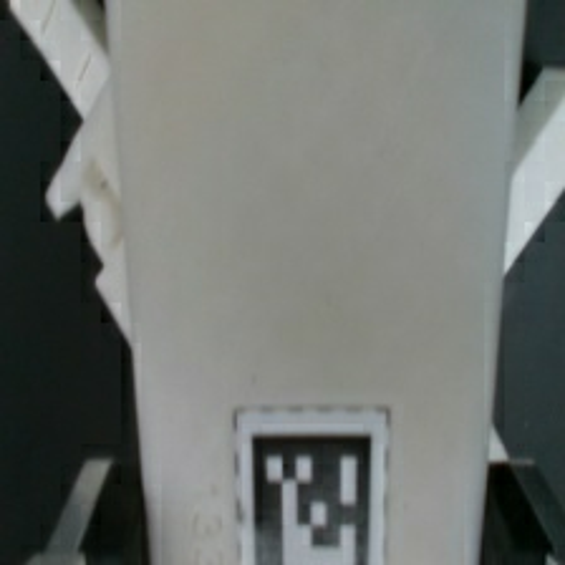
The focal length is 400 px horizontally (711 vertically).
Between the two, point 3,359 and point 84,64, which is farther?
point 3,359

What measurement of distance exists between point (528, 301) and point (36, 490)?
31.5 centimetres

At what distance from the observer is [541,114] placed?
0.193 m

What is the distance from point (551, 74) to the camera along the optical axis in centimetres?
20.1

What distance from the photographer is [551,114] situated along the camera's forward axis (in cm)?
18.6

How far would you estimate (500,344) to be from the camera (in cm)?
23.7

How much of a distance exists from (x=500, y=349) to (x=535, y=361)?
0.022 meters

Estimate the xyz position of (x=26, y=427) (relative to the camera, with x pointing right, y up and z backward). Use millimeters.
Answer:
(-166, -54, -255)

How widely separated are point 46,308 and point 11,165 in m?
0.050

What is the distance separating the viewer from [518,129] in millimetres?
205

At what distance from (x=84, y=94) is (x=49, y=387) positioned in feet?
0.381

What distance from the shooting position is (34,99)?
0.219 metres

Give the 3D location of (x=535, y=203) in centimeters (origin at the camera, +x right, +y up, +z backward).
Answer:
(12.0, 2.0, -19.2)

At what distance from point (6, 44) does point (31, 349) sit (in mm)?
101

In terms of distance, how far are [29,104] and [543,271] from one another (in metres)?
0.293

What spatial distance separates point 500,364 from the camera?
0.239m

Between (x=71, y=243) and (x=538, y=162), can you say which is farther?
(x=71, y=243)

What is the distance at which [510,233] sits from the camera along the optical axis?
0.640ft

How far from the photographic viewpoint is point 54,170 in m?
0.225

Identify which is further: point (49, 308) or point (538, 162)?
point (49, 308)

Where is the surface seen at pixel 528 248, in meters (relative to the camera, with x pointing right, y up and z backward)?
(0.137, 0.009, -0.227)
